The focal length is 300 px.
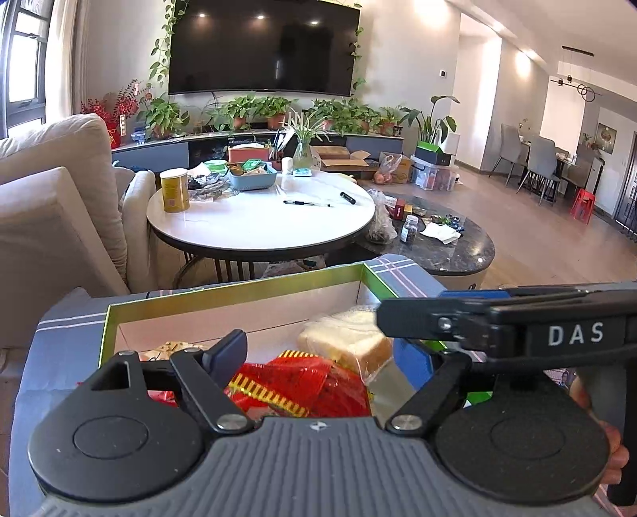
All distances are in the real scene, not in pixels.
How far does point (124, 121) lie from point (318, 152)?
5.123 feet

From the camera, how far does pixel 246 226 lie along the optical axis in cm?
76.1

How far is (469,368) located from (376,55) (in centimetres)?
306.9

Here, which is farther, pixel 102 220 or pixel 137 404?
pixel 102 220

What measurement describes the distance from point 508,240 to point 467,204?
0.641 m

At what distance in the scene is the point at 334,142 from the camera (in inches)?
96.48

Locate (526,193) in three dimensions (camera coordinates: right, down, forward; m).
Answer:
(3.074, -1.070, 3.540)

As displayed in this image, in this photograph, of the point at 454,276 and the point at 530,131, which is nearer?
the point at 454,276

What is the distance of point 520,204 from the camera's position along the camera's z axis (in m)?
2.980

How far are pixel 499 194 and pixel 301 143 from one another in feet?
10.028

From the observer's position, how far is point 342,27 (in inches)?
79.24

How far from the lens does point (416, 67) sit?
251.9cm

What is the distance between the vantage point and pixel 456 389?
0.248 ft

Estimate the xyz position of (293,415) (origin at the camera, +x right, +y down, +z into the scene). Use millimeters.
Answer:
(-13, 78, 142)

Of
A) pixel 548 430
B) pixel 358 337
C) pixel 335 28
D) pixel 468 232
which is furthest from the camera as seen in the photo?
pixel 335 28

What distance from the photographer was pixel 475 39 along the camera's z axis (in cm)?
275.5

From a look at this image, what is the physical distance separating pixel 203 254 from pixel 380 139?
238.8 cm

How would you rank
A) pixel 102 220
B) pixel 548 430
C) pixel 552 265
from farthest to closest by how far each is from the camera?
pixel 552 265 > pixel 102 220 > pixel 548 430

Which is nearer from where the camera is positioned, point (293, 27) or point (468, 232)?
point (468, 232)

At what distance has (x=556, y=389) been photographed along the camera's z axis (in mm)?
60

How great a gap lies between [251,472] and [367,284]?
294 mm

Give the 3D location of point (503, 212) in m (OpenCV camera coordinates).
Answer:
(1.873, -0.549, 2.585)

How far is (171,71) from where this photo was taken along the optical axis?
1719mm
